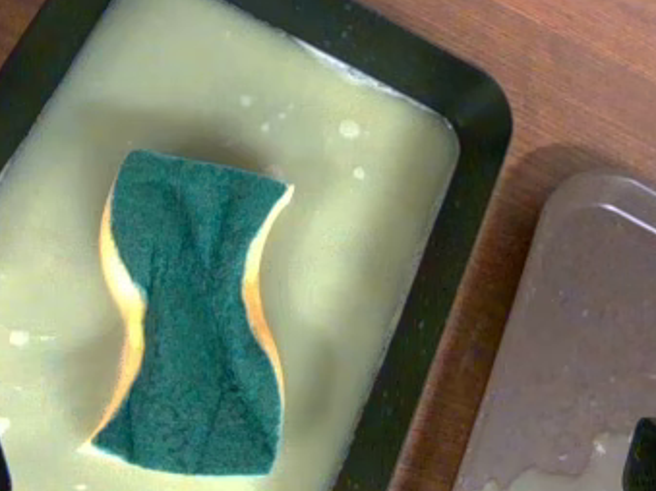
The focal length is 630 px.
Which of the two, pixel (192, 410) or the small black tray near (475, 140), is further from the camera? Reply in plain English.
For pixel (192, 410) versus the small black tray near (475, 140), the deeper object is the small black tray near (475, 140).
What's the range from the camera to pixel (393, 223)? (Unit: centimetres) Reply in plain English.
Pixel (393, 223) has a depth from the camera of 28.8 centimetres.
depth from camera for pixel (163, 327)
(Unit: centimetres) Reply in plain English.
From where the picture was taken, pixel (163, 327) is about 22.1 centimetres away.
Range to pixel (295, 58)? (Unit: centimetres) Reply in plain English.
The scene depth at pixel (295, 58) is 29.2 centimetres.
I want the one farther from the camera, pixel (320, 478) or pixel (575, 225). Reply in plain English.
Of pixel (320, 478) and pixel (575, 225), the camera is farther from pixel (575, 225).
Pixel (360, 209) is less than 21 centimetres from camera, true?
No.
